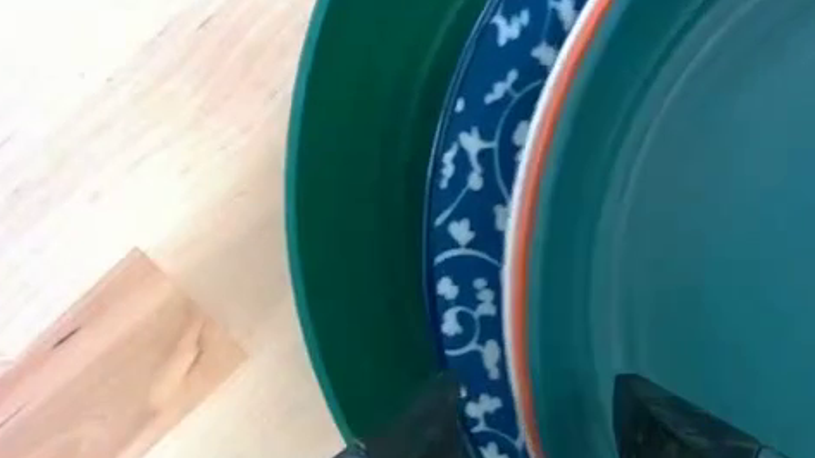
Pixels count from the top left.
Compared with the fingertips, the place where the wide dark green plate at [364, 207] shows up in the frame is higher.
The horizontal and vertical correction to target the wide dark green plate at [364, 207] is 1.5 inches to the left and 1.2 inches up.
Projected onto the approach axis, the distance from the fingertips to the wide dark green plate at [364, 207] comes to 1.1 inches.
